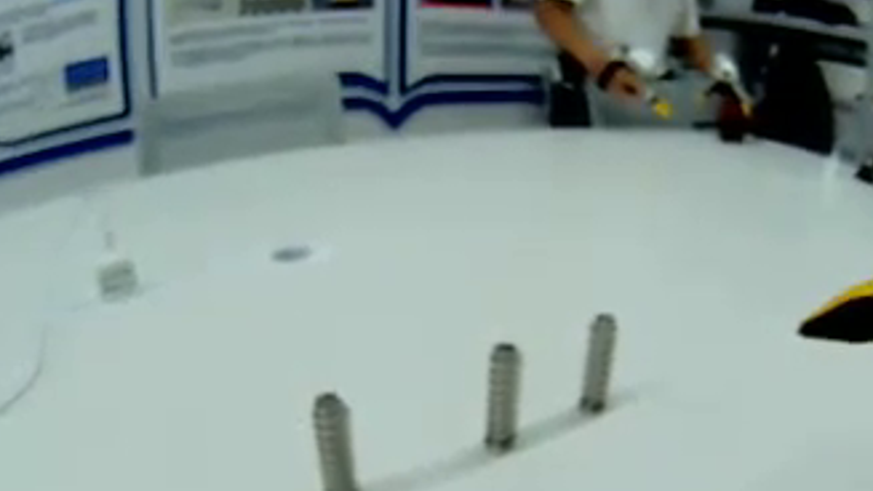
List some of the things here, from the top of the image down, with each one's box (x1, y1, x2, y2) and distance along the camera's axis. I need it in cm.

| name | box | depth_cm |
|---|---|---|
| small white box | [96, 251, 139, 302] | 41.9 |
| metal spring | [579, 315, 617, 414] | 30.4 |
| metal spring | [486, 344, 521, 451] | 26.7 |

